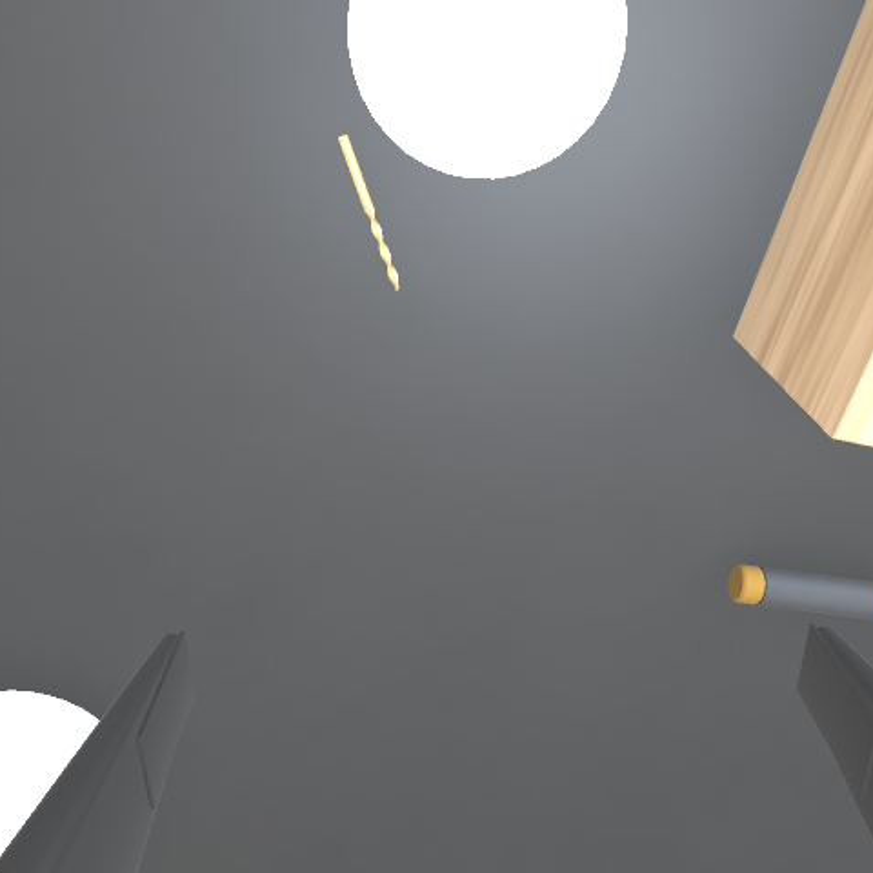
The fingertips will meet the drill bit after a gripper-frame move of 3 cm to the left, 4 cm up and 18 cm forward.
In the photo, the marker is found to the right of the gripper.
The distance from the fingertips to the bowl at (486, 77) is 20 cm.
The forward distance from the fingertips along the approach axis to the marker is 18 cm.
